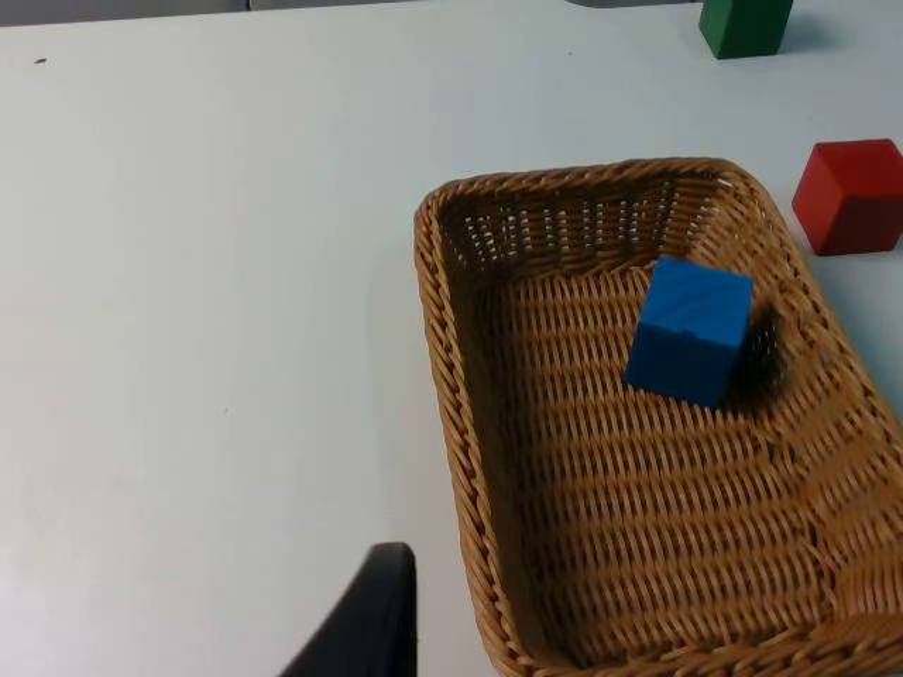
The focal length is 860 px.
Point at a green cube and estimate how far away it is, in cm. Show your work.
Location: (738, 28)
Endpoints: (700, 29), (783, 29)
Apparent span = 783 - 700 = 83 px
Actual span: about 6.2 cm
Distance = focal length * actual span / apparent span = 860 * 6.2 / 83 = 64.2 cm
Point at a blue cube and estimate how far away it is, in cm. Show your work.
Location: (692, 327)
Endpoints: (673, 396), (707, 268)
Apparent span = sqrt((707 - 673)^2 + (396 - 268)^2) = 132 px
Actual span: about 6.9 cm
Distance = focal length * actual span / apparent span = 860 * 6.9 / 132 = 45.0 cm
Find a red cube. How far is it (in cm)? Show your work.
Location: (848, 200)
Endpoints: (847, 143), (847, 253)
Apparent span = 253 - 143 = 110 px
Actual span: about 6.7 cm
Distance = focal length * actual span / apparent span = 860 * 6.7 / 110 = 52.4 cm
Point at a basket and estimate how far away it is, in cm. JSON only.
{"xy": [651, 535], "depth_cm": 41.6}
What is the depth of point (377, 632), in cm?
8.2
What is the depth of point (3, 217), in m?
0.569
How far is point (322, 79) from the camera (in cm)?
66.6
